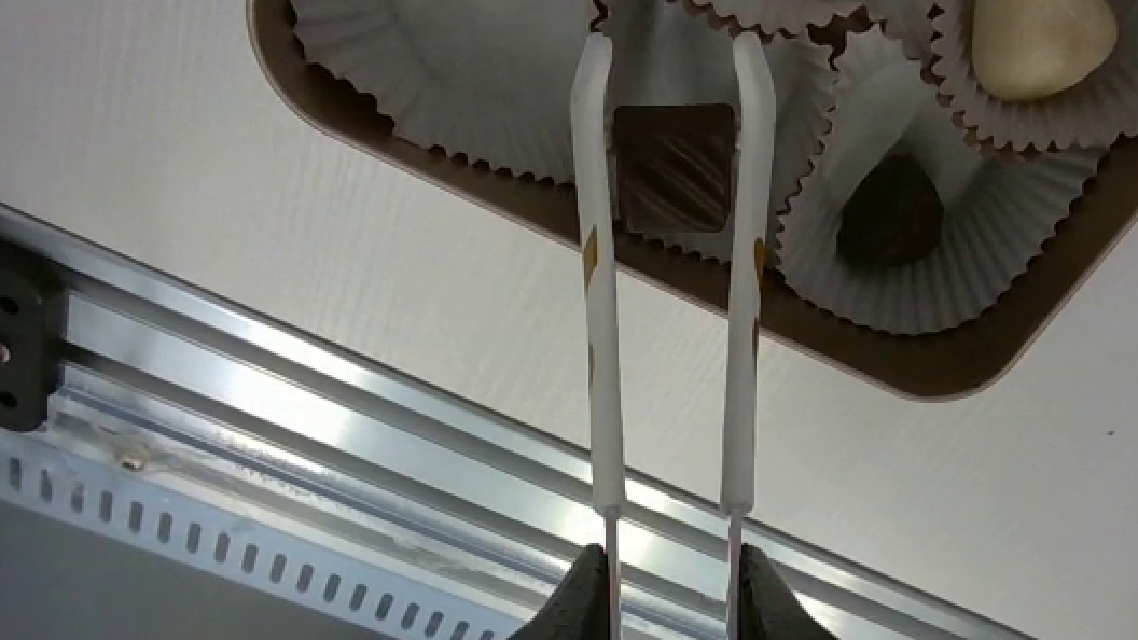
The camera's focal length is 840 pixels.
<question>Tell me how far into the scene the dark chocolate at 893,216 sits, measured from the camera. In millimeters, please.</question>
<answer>Somewhere near 215 millimeters.</answer>
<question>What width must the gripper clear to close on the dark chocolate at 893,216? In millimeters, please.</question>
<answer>About 26 millimeters.</answer>
